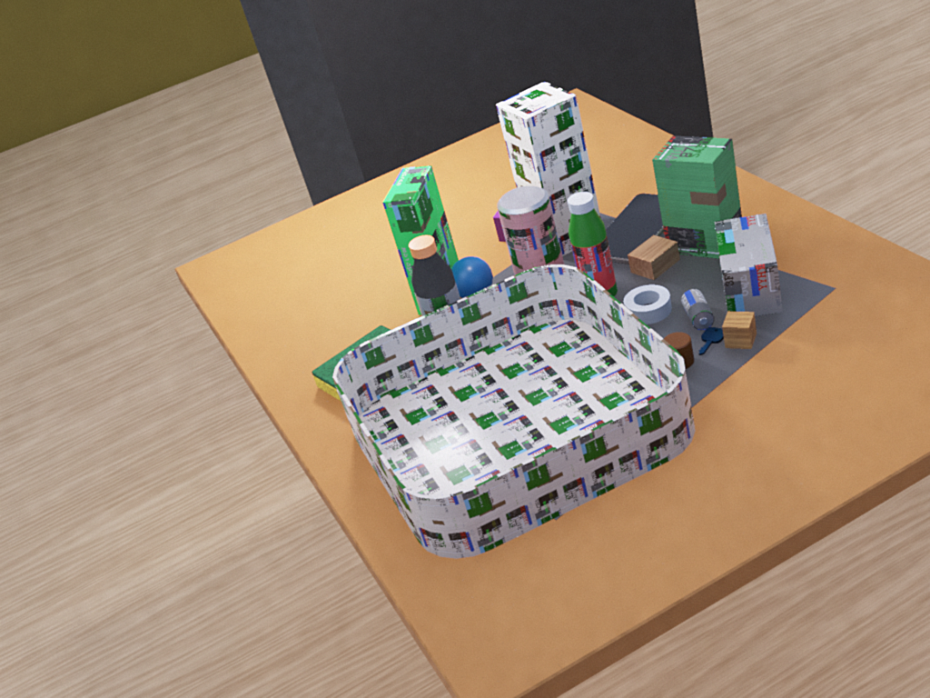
What's the distance to pixel [239, 45] from the camera position? Reply in plain English.
Answer: 4.66 metres from the camera.
What distance separates the bin @ [514, 406] from the camera? Reply in plain English.
Answer: Close to 1.34 metres.
does the camera sit more than 0.78 metres from the bottle @ [590, 242]
Answer: Yes
Taking 0.66 metres as the threshold, is pixel [764, 280] beyond it from the camera?
Answer: Yes
